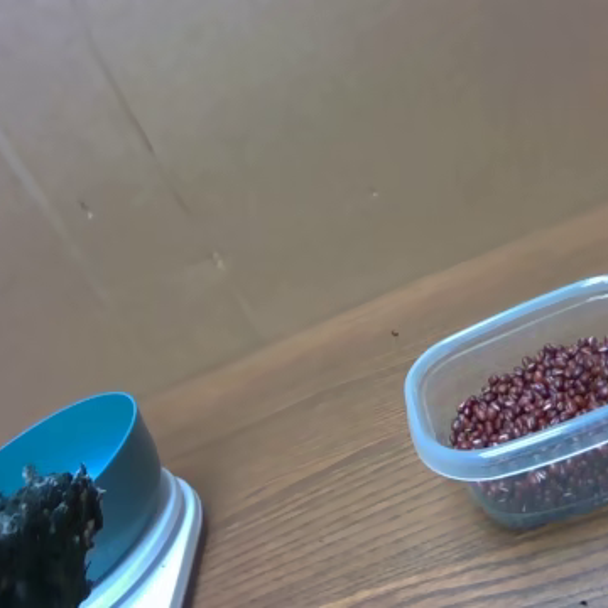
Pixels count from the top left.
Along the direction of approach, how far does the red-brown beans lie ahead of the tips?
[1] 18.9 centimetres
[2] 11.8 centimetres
1
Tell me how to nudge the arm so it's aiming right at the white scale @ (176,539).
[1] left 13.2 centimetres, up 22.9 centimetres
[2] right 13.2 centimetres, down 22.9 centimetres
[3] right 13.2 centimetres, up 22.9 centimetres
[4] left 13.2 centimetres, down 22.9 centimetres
4
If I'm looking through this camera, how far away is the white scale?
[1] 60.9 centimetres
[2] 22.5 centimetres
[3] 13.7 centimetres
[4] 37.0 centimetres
4
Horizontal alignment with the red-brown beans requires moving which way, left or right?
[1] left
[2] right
2
